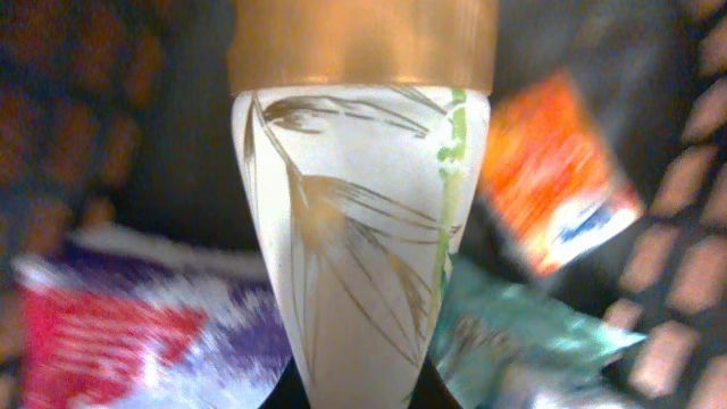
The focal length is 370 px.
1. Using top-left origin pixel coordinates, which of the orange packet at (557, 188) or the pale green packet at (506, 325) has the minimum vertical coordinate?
the orange packet
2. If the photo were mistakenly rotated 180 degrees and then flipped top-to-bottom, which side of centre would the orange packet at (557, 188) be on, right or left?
left
